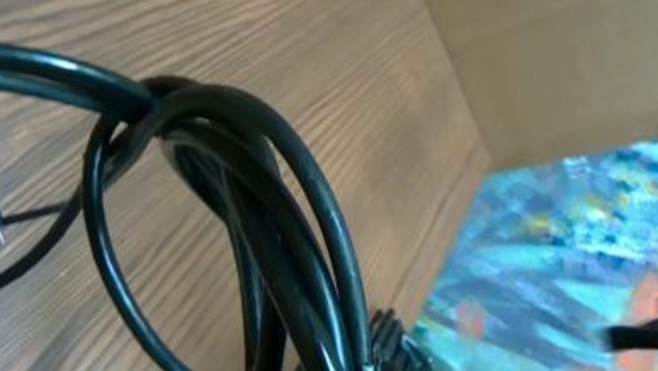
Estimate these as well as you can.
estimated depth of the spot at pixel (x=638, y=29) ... 26.1 in
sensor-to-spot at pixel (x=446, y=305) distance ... 43.2 in
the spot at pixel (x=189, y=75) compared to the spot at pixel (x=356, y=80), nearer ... the spot at pixel (x=189, y=75)
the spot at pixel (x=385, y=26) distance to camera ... 26.3 in
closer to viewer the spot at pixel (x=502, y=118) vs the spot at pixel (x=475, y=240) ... the spot at pixel (x=502, y=118)
